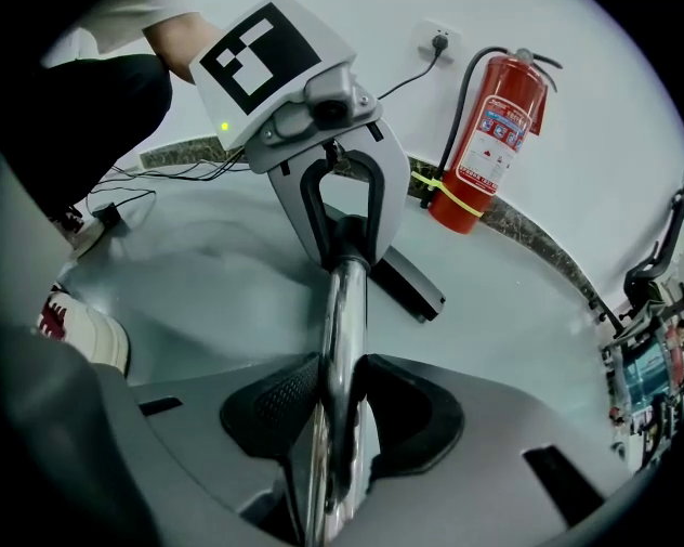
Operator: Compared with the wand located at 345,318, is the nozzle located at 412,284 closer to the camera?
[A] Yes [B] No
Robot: B
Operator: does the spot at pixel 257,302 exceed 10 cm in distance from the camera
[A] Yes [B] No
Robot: A
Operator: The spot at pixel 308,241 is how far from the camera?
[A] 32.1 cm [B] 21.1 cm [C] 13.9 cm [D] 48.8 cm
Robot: C
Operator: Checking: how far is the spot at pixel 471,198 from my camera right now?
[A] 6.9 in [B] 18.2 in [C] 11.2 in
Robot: C
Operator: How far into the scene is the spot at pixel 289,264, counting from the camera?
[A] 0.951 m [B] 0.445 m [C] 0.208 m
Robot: C
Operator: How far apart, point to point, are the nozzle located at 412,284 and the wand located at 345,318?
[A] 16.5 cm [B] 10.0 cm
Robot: B
